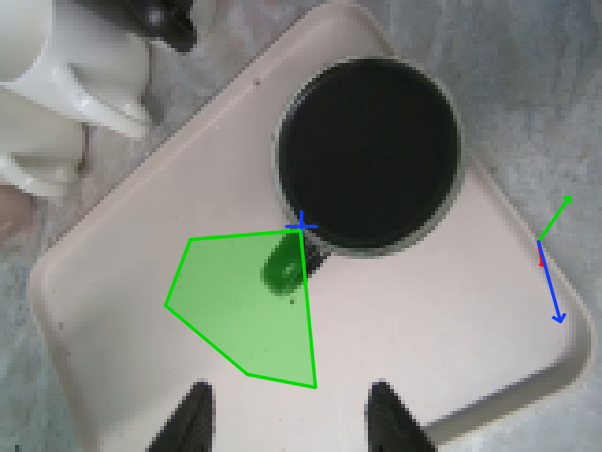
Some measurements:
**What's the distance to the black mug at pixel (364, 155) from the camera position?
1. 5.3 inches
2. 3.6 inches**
1

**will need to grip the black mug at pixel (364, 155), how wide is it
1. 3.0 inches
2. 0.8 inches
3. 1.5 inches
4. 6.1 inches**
1

